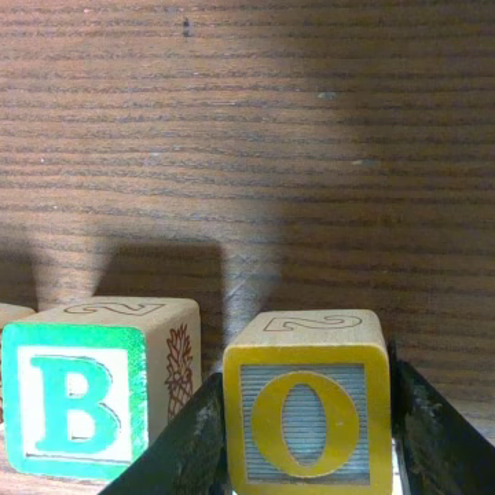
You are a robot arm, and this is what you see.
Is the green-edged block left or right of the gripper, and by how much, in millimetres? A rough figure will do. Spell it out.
left: forty-three millimetres

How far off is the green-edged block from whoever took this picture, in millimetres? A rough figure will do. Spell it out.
eighty-four millimetres

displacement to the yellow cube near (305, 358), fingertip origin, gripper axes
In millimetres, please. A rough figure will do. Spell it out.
right: one millimetre, up: twenty millimetres, back: eight millimetres

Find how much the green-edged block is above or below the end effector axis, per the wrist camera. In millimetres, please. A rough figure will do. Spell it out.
up: fifteen millimetres

